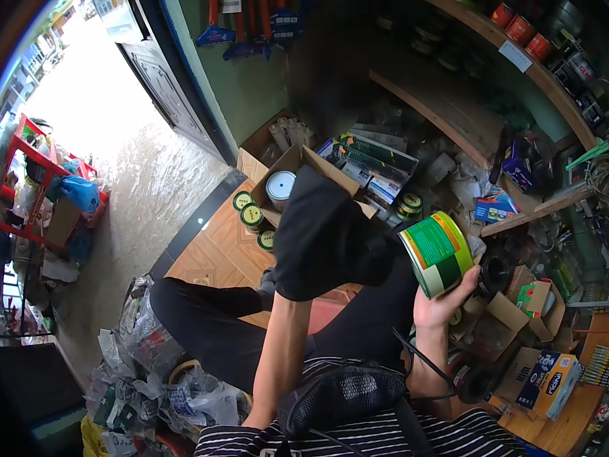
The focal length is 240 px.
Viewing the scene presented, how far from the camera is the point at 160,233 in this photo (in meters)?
1.13

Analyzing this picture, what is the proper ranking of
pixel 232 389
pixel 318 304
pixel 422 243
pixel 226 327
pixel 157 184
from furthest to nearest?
pixel 157 184, pixel 232 389, pixel 318 304, pixel 226 327, pixel 422 243

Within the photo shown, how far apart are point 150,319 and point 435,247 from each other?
3.313 ft

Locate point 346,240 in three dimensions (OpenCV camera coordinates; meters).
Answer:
(0.054, 0.016, 0.301)

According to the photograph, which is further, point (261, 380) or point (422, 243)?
point (261, 380)

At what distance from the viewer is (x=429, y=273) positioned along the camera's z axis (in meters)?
0.24

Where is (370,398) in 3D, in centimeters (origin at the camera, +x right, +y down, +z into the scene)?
(8.6, 24.0, 25.6)

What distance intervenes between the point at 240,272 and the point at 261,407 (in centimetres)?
78.2

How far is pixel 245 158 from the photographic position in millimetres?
930

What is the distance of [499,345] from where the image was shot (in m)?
0.67

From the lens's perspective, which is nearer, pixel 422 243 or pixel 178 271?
pixel 422 243

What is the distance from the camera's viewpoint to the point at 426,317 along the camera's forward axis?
0.29 meters

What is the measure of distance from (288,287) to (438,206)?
78.7 centimetres

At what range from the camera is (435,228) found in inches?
9.85

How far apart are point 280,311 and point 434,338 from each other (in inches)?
9.43

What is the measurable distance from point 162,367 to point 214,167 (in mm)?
1027

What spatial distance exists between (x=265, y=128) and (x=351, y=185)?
496 mm

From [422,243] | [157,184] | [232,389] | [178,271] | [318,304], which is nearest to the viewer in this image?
[422,243]

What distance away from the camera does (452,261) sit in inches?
9.13

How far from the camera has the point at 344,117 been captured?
77.1 centimetres

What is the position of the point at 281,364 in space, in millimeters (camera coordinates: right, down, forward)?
(-43, 215, 327)

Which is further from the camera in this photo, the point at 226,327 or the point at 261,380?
the point at 226,327

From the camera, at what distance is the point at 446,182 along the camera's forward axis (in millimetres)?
878
